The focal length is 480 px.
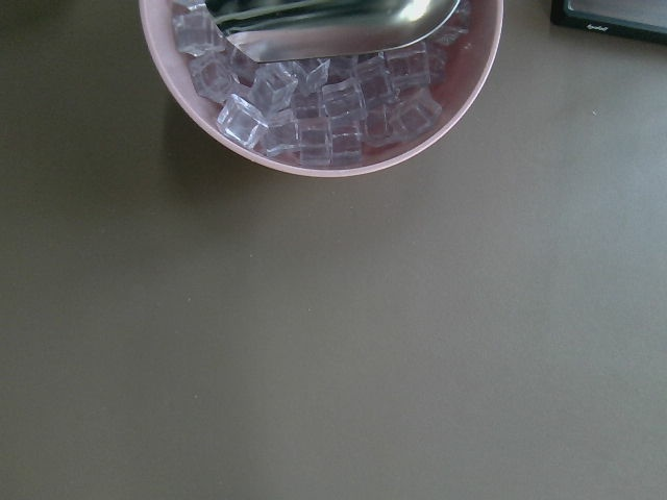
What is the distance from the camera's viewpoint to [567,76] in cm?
37.3

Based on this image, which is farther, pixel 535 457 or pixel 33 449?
pixel 535 457

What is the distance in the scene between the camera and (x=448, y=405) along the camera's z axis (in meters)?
0.361

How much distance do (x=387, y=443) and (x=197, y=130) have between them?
268 mm

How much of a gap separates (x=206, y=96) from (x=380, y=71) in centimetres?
10.8

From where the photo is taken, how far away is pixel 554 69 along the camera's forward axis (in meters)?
0.373

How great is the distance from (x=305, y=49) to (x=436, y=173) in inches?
5.38

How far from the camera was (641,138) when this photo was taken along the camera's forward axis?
377 millimetres

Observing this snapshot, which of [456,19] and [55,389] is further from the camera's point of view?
[55,389]

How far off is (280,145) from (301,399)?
183mm

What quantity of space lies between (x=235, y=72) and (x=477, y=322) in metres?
0.245

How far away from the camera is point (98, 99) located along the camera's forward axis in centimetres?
34.4

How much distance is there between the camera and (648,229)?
37.6cm

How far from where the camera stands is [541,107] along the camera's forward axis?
37.1 cm

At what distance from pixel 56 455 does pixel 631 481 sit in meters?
0.428

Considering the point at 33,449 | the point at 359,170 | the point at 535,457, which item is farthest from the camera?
the point at 535,457

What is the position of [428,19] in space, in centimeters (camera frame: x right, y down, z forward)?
(5.3, -12.8, 26.9)

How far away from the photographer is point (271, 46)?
0.285 meters

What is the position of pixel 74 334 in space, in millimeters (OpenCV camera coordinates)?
(-184, 61, 340)

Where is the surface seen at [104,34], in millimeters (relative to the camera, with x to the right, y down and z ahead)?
(-165, -154, 346)

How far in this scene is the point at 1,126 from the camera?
338mm

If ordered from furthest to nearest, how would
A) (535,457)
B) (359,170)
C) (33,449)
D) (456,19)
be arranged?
(535,457) → (33,449) → (456,19) → (359,170)

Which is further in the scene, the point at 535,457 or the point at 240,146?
the point at 535,457
